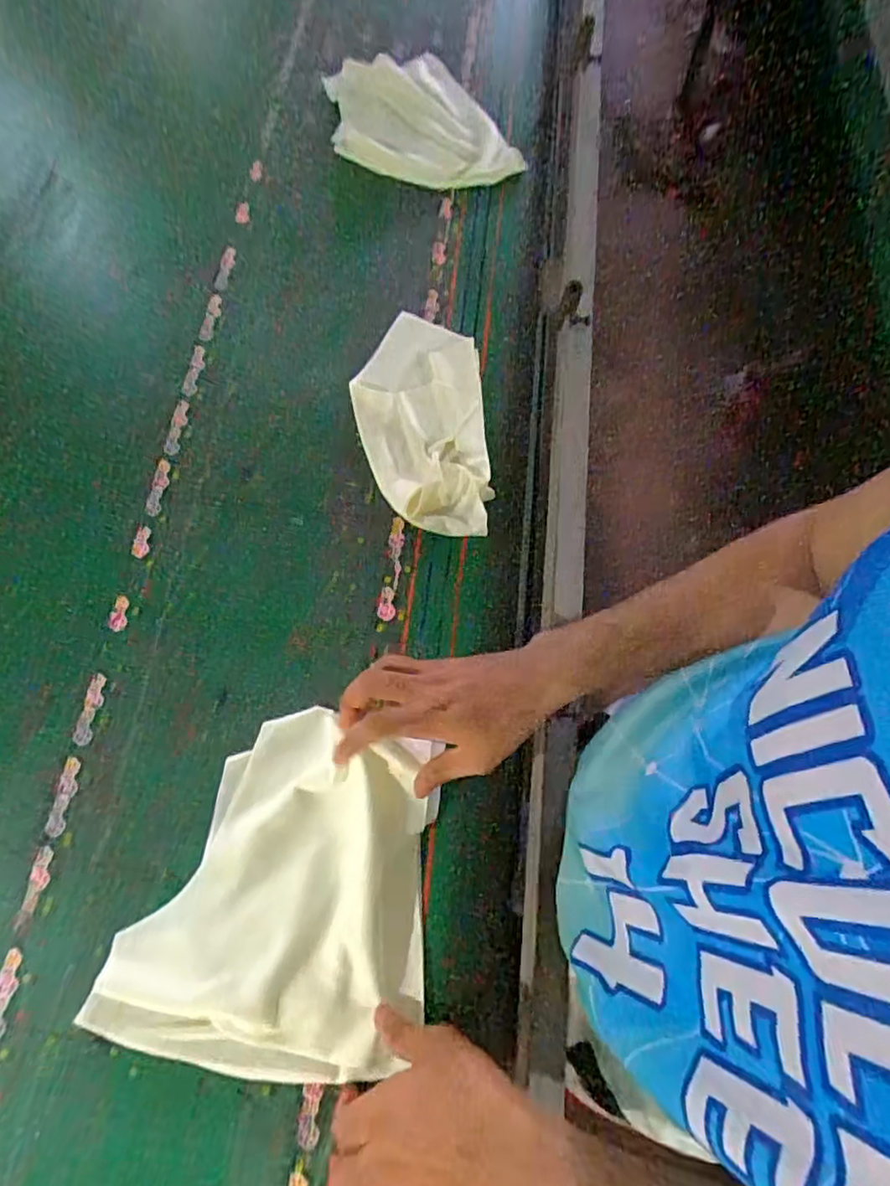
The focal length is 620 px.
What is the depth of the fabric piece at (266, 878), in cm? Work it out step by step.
Endpoints: (318, 705), (316, 1085)
Physical size ≈ 30.7 cm
Apparent size = sqrt((318 - 316)^2 + (1085 - 705)^2) = 380 px
Depth = focal length * physical size / apparent size = 620 * 30.7 / 380 = 50.1 cm
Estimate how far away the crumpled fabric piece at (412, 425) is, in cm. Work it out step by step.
Endpoints: (408, 312), (431, 533)
Physical size ≈ 23.4 cm
Apparent size = sqrt((431 - 408)^2 + (533 - 312)^2) = 222 px
Depth = focal length * physical size / apparent size = 620 * 23.4 / 222 = 65.4 cm
